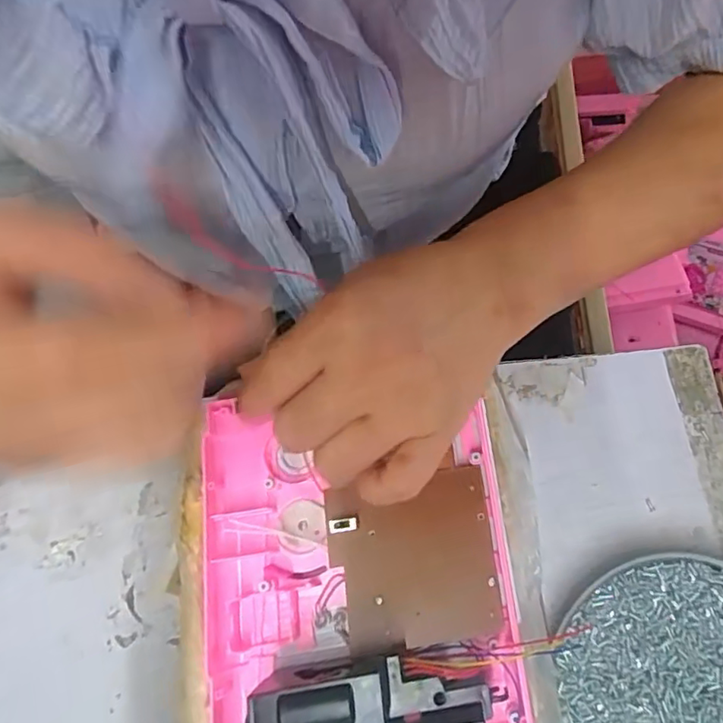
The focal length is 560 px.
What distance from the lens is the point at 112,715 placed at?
0.979 feet

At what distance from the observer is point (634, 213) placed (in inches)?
9.84

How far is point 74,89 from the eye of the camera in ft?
0.70

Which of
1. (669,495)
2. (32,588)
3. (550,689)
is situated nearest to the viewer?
(550,689)

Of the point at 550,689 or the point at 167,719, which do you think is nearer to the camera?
the point at 550,689

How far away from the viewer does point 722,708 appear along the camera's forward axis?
23.9 cm

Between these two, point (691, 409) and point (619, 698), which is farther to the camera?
point (691, 409)

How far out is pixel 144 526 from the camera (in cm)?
32.1

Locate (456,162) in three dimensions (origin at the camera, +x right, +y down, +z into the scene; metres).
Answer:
(0.050, -0.099, 0.272)

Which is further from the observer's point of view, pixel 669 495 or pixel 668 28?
pixel 669 495

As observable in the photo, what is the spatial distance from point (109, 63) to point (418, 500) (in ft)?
0.69

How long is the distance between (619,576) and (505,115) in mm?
230

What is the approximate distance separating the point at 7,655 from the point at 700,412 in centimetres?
37.8

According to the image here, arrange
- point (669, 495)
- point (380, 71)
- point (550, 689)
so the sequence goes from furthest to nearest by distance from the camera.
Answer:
1. point (669, 495)
2. point (550, 689)
3. point (380, 71)

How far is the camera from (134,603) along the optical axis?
0.31m

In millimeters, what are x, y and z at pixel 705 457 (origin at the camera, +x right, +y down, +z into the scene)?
(193, 54, 287)

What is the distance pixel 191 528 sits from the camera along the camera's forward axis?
276mm

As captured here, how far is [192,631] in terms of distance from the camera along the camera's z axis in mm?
264

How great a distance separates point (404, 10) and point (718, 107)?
0.16m

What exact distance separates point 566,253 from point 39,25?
213 millimetres

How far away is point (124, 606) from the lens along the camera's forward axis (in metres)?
0.31

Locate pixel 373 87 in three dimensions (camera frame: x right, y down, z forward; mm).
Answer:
(7, -109, 223)

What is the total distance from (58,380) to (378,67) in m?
0.15
